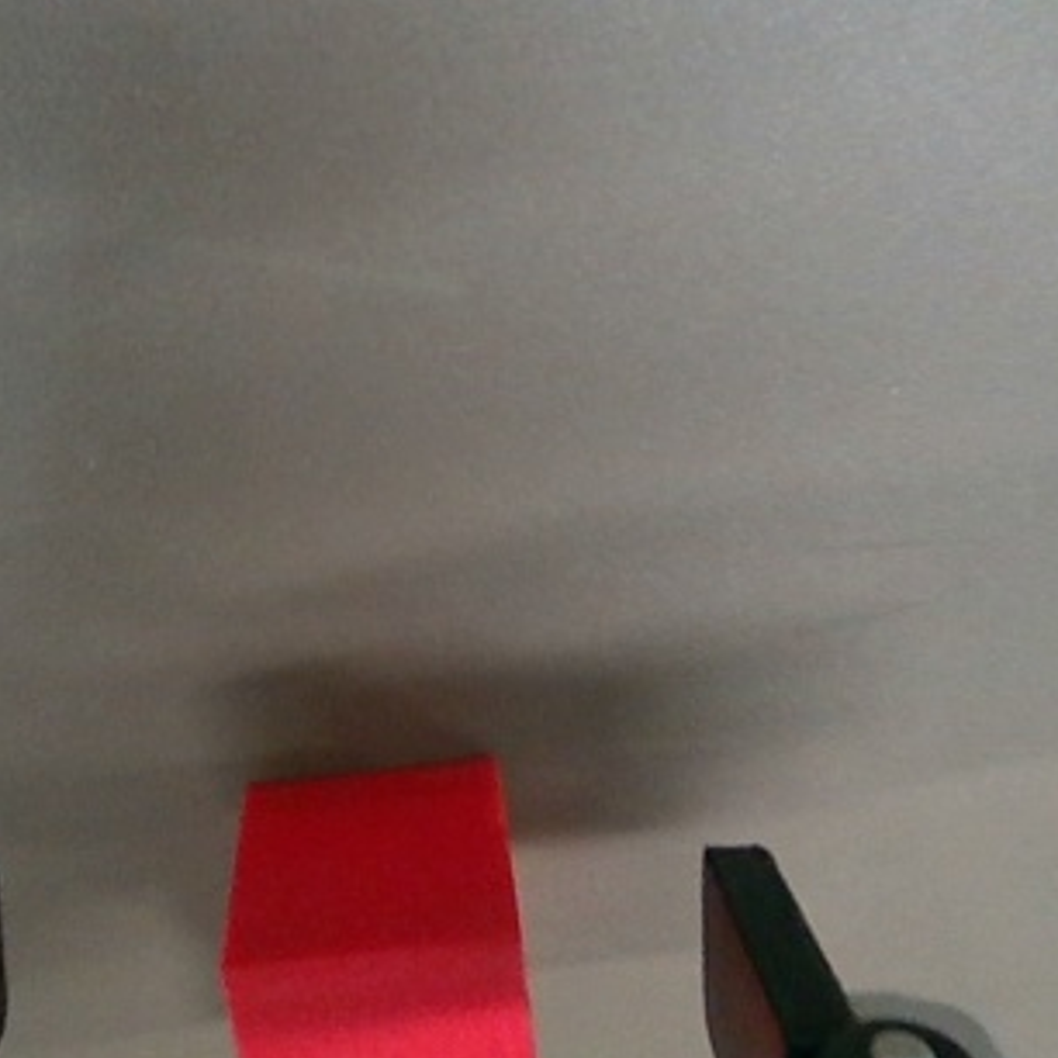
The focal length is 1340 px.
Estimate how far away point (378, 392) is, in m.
0.16
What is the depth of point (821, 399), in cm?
16.5
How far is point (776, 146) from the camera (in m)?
0.15
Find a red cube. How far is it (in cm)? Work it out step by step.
Position in the image: (375, 938)
Edges: (226, 989), (521, 954)
Apparent size = √((521 - 226)² + (989 - 954)²) = 297 px
True size ≈ 3.4 cm
Distance from the camera = focal length × true size / apparent size = 1340 × 3.4 / 297 = 15.3 cm
